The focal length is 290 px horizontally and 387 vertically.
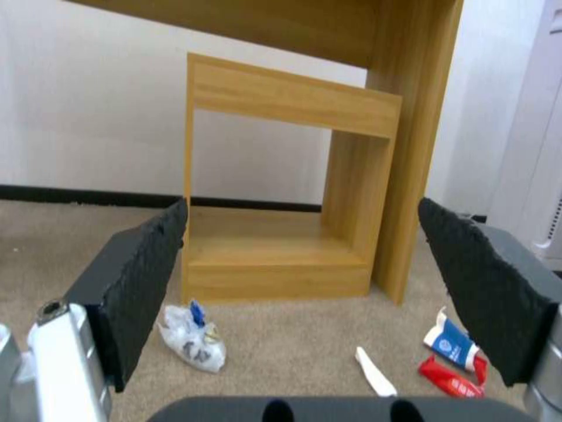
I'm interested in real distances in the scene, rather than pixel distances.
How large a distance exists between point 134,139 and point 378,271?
3.482ft

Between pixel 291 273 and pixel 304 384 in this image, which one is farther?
pixel 291 273

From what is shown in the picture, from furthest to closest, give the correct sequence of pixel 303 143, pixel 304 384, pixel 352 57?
pixel 303 143 → pixel 352 57 → pixel 304 384

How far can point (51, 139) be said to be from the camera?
114.5 centimetres

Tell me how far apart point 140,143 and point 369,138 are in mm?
946

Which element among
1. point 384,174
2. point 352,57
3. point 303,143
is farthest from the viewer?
point 303,143

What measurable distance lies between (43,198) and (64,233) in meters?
0.30

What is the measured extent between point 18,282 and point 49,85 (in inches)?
25.70

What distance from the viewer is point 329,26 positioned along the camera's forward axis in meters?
1.03

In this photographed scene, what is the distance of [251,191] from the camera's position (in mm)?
1391

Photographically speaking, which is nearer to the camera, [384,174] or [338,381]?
[338,381]

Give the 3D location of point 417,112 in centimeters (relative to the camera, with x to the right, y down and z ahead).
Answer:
(38.7, -20.3, 80.2)

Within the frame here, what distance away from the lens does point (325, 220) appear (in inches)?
45.68

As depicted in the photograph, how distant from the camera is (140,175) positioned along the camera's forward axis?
49.54 inches

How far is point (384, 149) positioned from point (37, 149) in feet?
4.31

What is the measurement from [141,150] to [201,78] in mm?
724

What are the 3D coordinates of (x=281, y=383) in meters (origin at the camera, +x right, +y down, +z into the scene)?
(0.002, 0.270, 0.587)

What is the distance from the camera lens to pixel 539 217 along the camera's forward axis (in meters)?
1.17

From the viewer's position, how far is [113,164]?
122.1 cm

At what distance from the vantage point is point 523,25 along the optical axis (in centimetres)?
156.8

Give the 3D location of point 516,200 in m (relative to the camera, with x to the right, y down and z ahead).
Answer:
(1.053, -0.027, 1.263)

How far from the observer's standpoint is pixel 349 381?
2.000 ft
